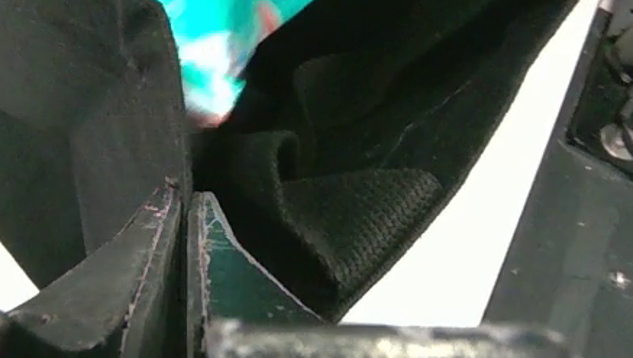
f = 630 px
Given 40 cm, is pixel 590,21 nearer the camera than that? (Y/N) Answer: N
Check the photo: how much farther is pixel 525,276 than pixel 203,277? Answer: 36.7 cm
Next: pixel 280,252 or pixel 555,332, which is closer to the camera? Answer: pixel 280,252
Distance of pixel 591,107 from the lens? Answer: 52.1 cm
Range to pixel 80,74? Answer: 16.3 cm
